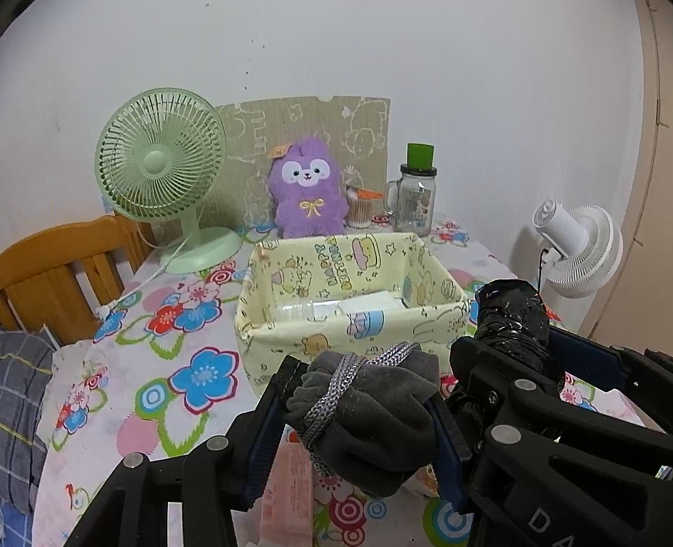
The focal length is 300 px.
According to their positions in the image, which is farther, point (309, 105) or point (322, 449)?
point (309, 105)

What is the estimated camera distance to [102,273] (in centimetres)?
59.5

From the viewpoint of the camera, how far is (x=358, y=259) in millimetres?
362

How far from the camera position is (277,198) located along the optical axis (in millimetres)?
557

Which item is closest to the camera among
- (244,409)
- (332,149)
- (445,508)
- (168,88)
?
(445,508)

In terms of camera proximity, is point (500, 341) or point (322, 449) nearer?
point (322, 449)

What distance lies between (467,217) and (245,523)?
805 millimetres

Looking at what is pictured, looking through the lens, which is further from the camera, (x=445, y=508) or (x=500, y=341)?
(x=445, y=508)

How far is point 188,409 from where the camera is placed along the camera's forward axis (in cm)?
25.3

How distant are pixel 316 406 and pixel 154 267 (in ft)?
1.854

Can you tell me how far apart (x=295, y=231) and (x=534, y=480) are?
53.1 centimetres

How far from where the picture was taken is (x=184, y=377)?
0.288 metres

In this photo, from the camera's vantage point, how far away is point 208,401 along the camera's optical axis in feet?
0.864

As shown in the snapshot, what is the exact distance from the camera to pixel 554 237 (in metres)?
0.624

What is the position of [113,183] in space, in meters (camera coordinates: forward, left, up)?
(0.350, 0.342, 0.152)

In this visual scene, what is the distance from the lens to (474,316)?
37.0 cm

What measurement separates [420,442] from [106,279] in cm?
82.1

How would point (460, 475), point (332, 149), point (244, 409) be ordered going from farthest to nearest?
1. point (332, 149)
2. point (244, 409)
3. point (460, 475)

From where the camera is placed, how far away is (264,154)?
0.594 meters

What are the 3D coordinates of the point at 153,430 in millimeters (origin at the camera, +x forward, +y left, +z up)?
(226, 187, -150)

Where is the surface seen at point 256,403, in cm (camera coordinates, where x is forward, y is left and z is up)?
(26.3, 8.0, -12.5)

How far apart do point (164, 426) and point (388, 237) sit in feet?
1.080

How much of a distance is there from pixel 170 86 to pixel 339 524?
74.9cm
